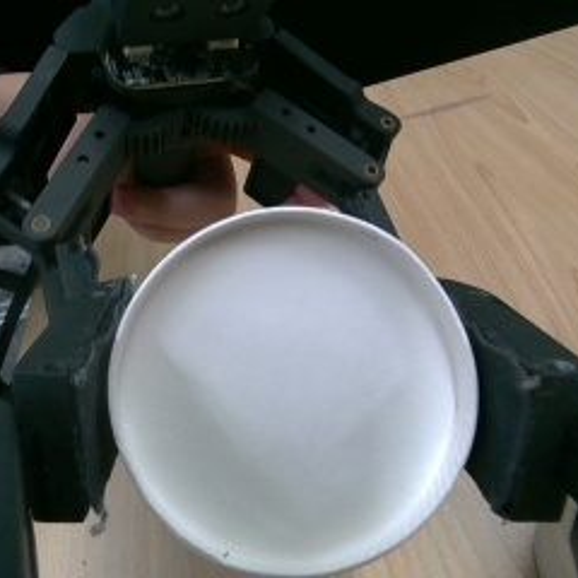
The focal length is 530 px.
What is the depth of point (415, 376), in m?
0.078
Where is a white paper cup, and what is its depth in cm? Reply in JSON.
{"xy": [295, 374], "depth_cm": 7.9}
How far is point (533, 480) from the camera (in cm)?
7.1
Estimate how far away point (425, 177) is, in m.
0.384
